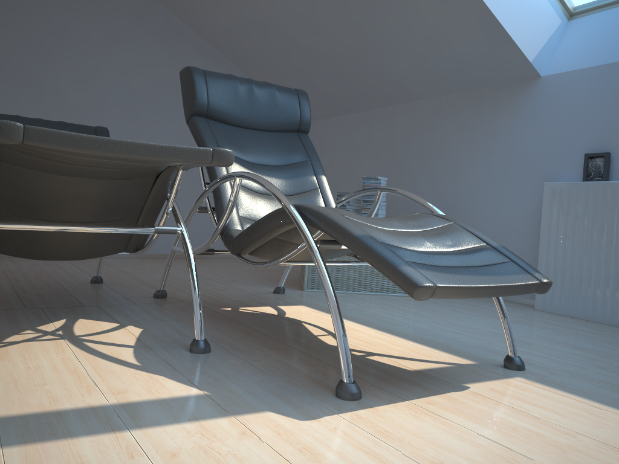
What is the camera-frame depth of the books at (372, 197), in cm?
378.7
